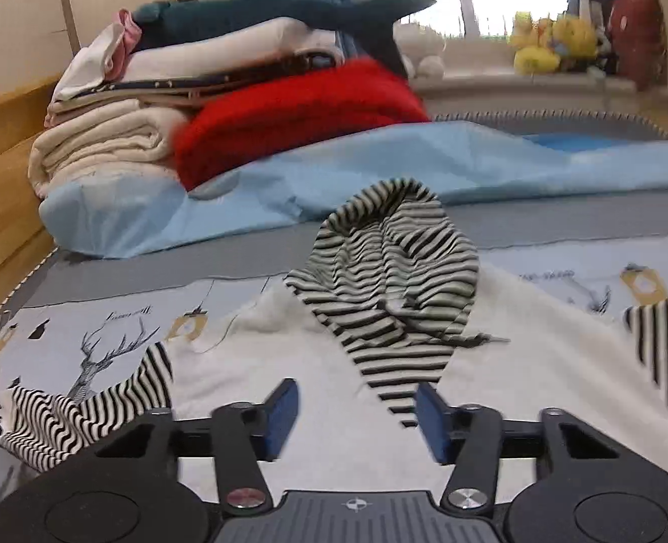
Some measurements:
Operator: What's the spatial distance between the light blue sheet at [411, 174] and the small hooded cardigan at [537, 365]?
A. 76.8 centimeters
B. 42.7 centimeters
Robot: B
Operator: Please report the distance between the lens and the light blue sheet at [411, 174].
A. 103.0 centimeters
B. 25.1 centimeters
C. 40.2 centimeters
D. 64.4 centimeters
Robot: D
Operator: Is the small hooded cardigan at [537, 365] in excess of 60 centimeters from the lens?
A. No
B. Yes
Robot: A
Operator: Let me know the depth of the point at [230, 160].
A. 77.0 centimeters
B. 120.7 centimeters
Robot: A
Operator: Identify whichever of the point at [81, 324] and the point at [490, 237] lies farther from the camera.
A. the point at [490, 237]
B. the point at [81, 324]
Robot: B
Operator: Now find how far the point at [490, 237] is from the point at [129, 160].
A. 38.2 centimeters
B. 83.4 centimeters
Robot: B
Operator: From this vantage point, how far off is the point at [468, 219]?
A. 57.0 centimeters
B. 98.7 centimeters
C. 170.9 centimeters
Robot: A
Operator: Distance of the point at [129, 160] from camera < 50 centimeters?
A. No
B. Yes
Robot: A
